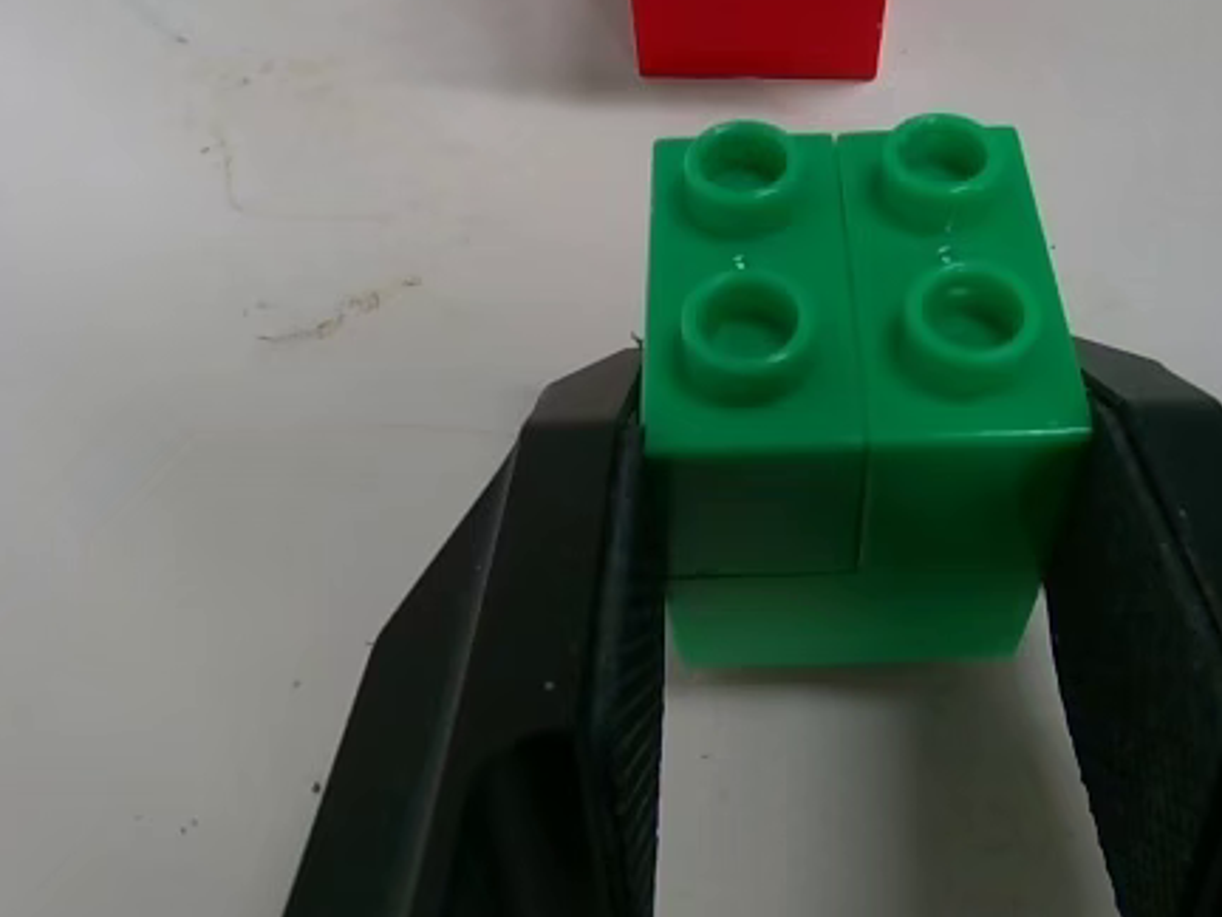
the green cube at pixel (751, 360) camera range:
0.079 m
width of the green cube at pixel (751, 360):
0.015 m
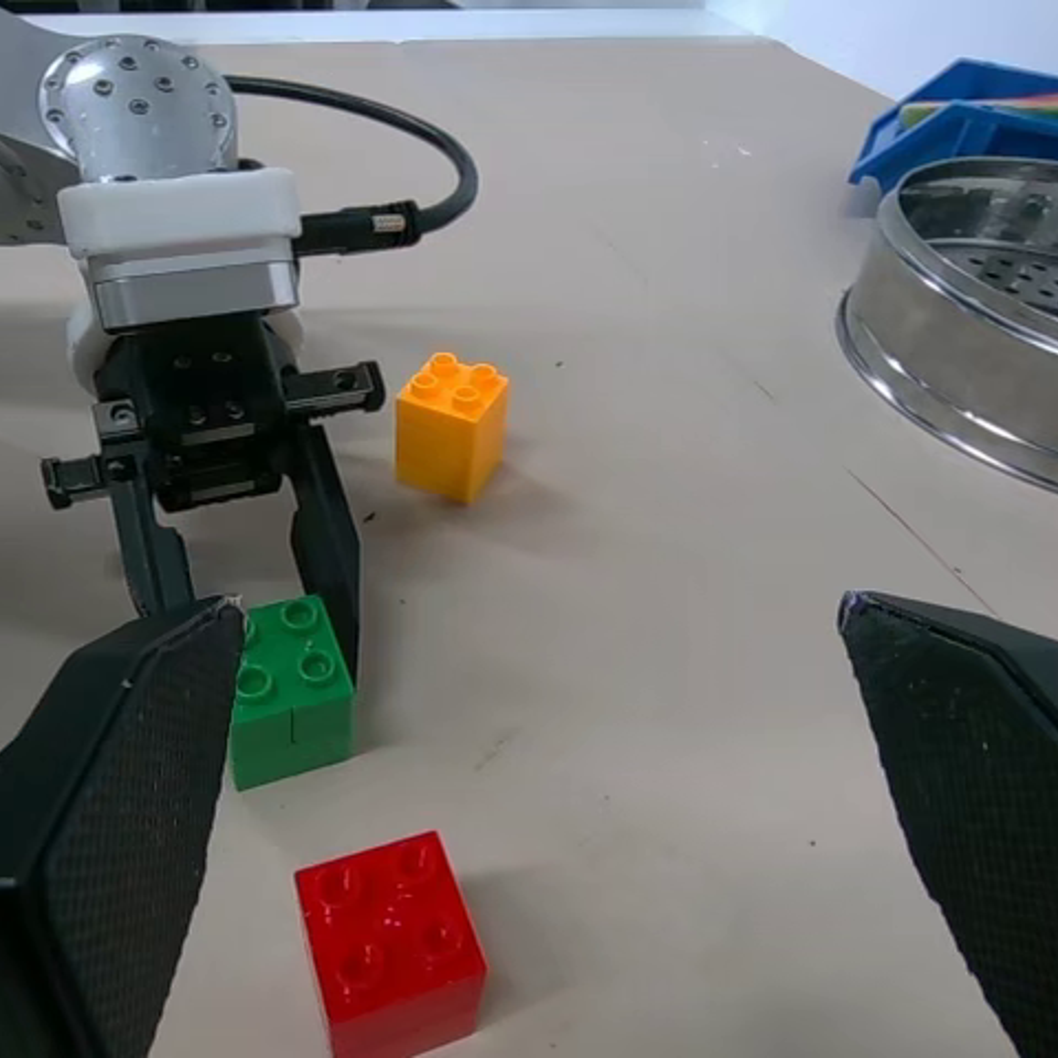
the yellow-orange cube at pixel (450, 424) camera range:
0.288 m
width of the yellow-orange cube at pixel (450, 424):
0.038 m
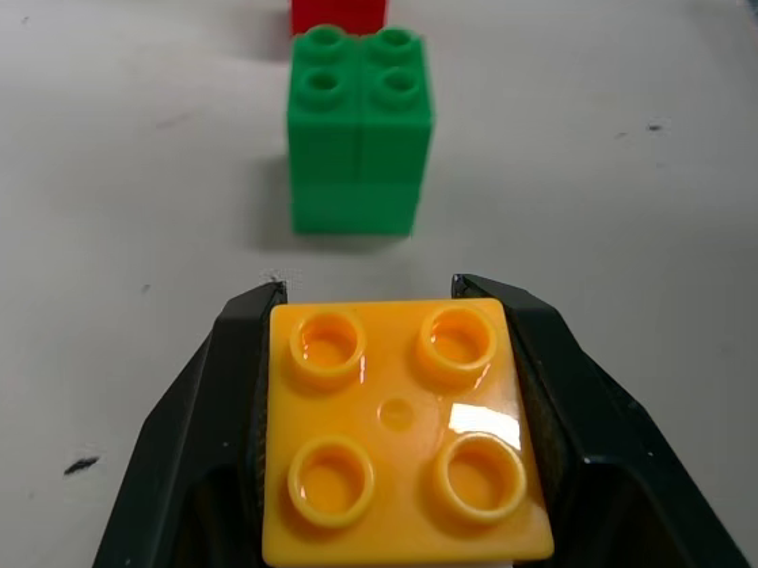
the green cube at pixel (326, 64) camera range:
0.122 m
